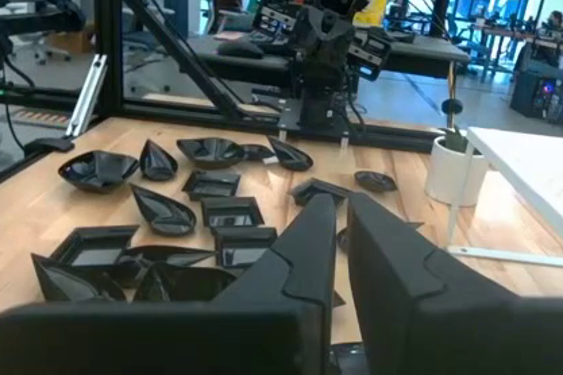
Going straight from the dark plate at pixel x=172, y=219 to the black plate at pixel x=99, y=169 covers 132 millimetres.
